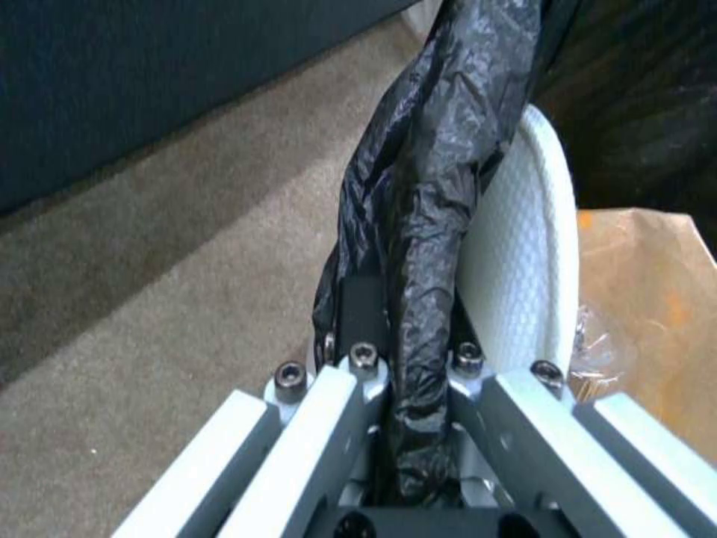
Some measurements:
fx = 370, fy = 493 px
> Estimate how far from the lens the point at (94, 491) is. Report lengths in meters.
0.345 m.
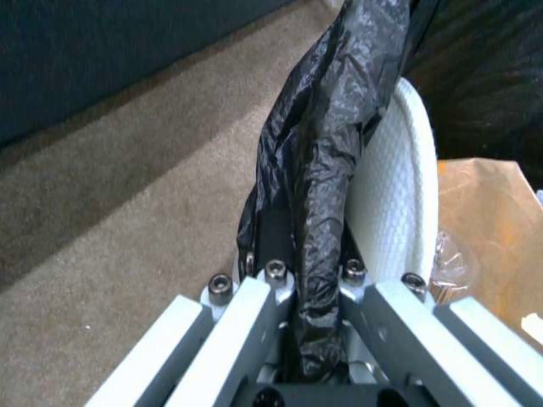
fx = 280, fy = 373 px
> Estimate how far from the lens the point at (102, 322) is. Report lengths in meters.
0.358 m.
